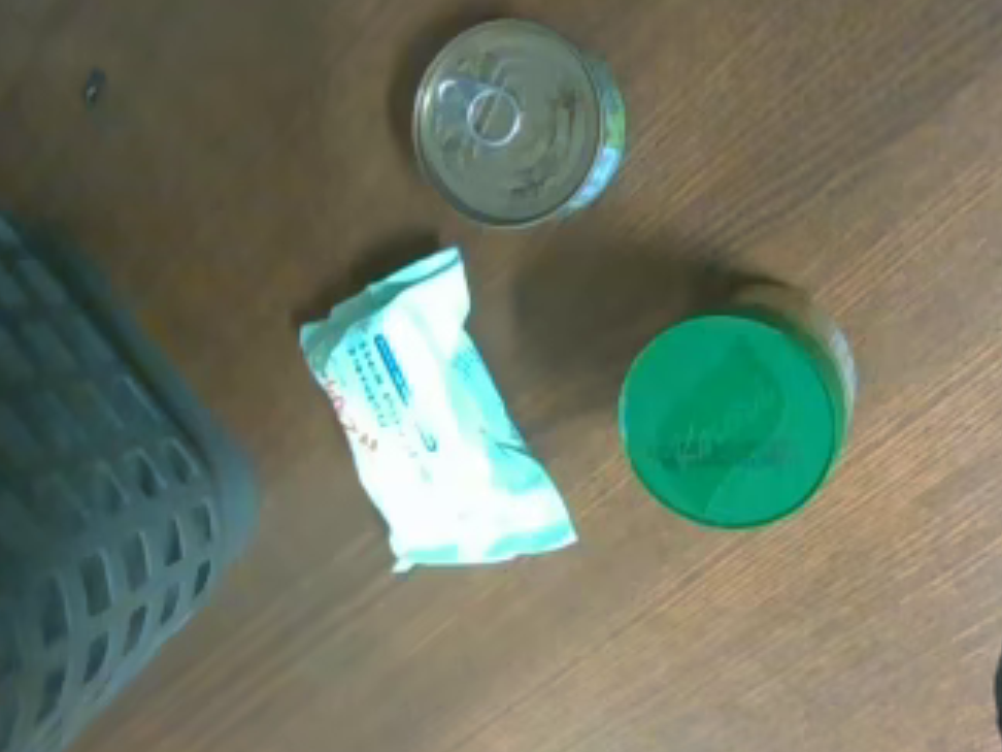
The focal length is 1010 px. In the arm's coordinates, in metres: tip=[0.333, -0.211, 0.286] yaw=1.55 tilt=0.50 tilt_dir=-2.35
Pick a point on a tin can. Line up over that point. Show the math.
Tin can: at (518, 116)
Spot straight below the gripper: (774, 328)
Gap right in the picture ~ -0.098 m
Gap up in the picture ~ 0.065 m
Picture right, in the arm's axes = (cos(yaw), sin(yaw)) = (cos(1.55), sin(1.55)) = (0.021, 1.000)
Picture up, in the arm's axes = (-sin(yaw), cos(yaw)) = (-1.000, 0.021)
Move = gap right * picture right + gap up * picture up = -0.098 * (0.021, 1.000) + 0.065 * (-1.000, 0.021) = (-0.067, -0.097) m
Goal = tip + move = (0.333, -0.211) + (-0.067, -0.097) = (0.266, -0.308) m
Length of the move = sqrt((-0.067)**2 + (-0.097)**2) = 0.118 m
Lined up before moving (within 0.02 m)? 0.118 >= 0.02, so no
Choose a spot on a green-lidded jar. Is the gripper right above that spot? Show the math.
Green-lidded jar: at (737, 400)
Spot straight below the gripper: (774, 328)
Gap right in the picture ~ -0.010 m
Gap up in the picture ~ -0.022 m
Picture right, in the arm's axes = (cos(yaw), sin(yaw)) = (cos(1.55), sin(1.55)) = (0.021, 1.000)
Picture up, in the arm's axes = (-sin(yaw), cos(yaw)) = (-1.000, 0.021)
Move = gap right * picture right + gap up * picture up = -0.010 * (0.021, 1.000) + (-0.022) * (-1.000, 0.021) = (0.022, -0.010) m
Goal = tip + move = (0.333, -0.211) + (0.022, -0.010) = (0.355, -0.221) m
Length of the move = sqrt(0.022**2 + (-0.010)**2) = 0.024 m
Lined up (within 0.02 m)? 0.024 >= 0.02, so no
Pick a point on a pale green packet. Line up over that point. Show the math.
Pale green packet: at (456, 484)
Spot straight below the gripper: (774, 328)
Gap right in the picture ~ -0.120 m
Gap up in the picture ~ -0.074 m
Picture right, in the arm's axes = (cos(yaw), sin(yaw)) = (cos(1.55), sin(1.55)) = (0.021, 1.000)
Picture up, in the arm's axes = (-sin(yaw), cos(yaw)) = (-1.000, 0.021)
Move = gap right * picture right + gap up * picture up = -0.120 * (0.021, 1.000) + (-0.074) * (-1.000, 0.021) = (0.071, -0.122) m
Goal = tip + move = (0.333, -0.211) + (0.071, -0.122) = (0.404, -0.333) m
Length of the move = sqrt(0.071**2 + (-0.122)**2) = 0.141 m
Lined up before moving (within 0.02 m)? 0.141 >= 0.02, so no
